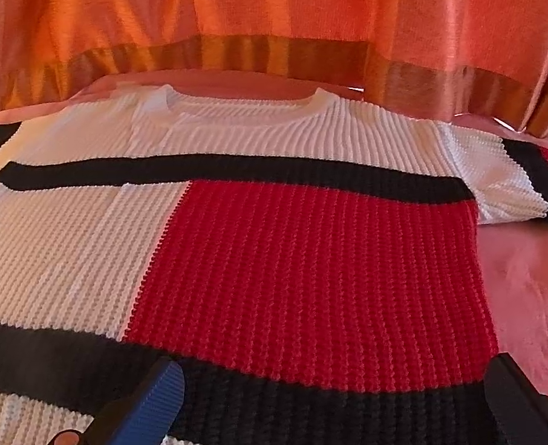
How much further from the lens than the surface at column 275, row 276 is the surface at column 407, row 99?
About 18.7 cm.
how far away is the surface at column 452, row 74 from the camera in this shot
40.3 cm or so.
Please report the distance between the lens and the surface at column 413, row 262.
Maybe 24.5 cm.
